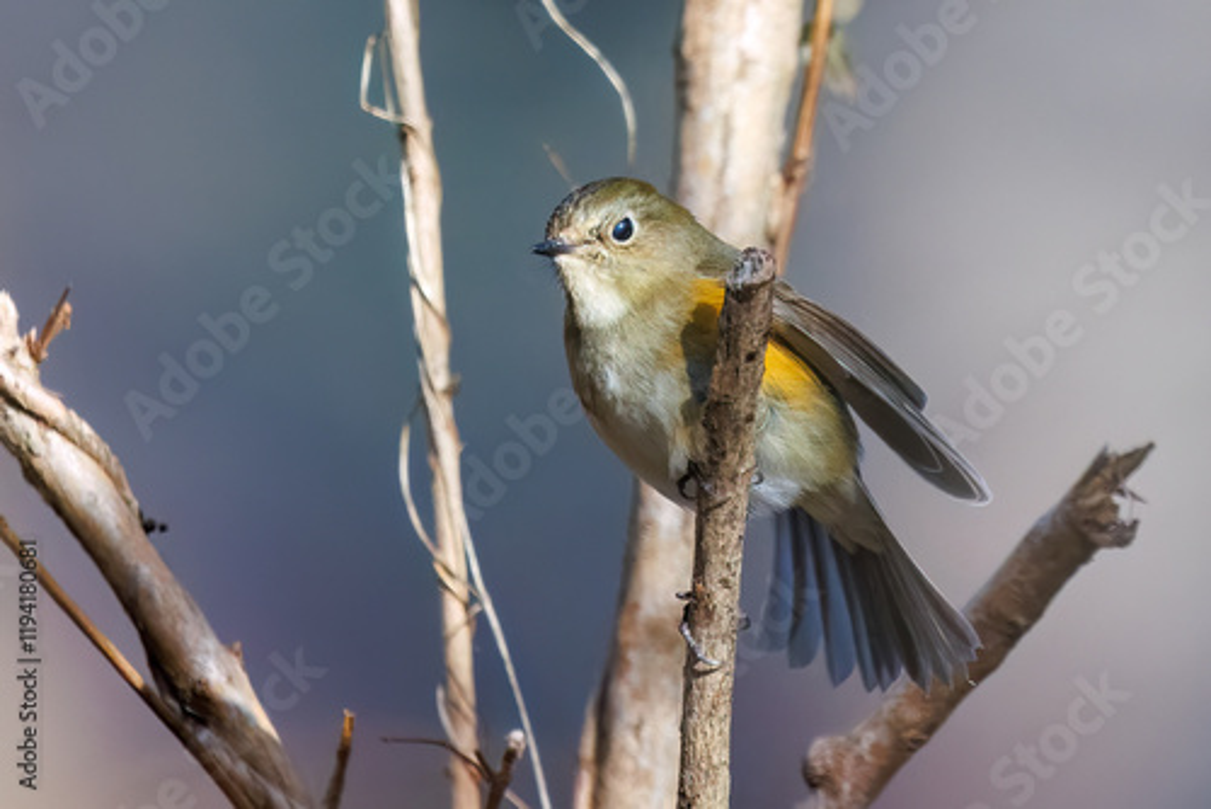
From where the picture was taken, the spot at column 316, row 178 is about 49.4 cm away.
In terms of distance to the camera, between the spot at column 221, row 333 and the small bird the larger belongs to the spot at column 221, row 333.
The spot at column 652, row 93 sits 50.1 cm from the camera.
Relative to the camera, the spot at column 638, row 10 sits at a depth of 50.4 cm.
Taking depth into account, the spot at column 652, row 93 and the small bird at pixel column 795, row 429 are 15.5 cm apart.
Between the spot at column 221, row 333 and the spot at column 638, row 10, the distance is 14.0 cm.
